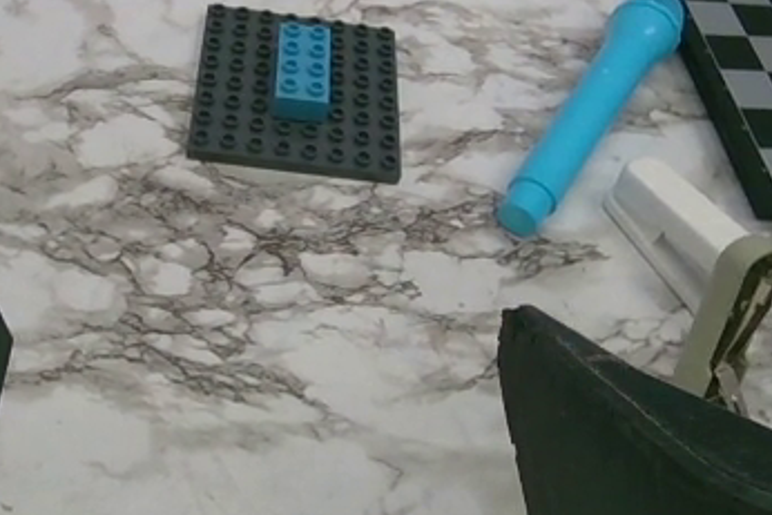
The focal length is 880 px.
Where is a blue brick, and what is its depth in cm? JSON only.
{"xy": [306, 47], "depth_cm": 54.1}
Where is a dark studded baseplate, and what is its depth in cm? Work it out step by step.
Location: (355, 143)
Edge pixels: (197, 80), (398, 107)
Apparent span = sqrt((398 - 197)^2 + (107 - 80)^2) = 203 px
True span: about 12.7 cm
Depth = focal length * true span / apparent span = 880 * 12.7 / 203 = 55.1 cm
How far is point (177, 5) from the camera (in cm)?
59.2
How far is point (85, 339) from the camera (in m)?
0.440
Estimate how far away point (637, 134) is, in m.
0.581
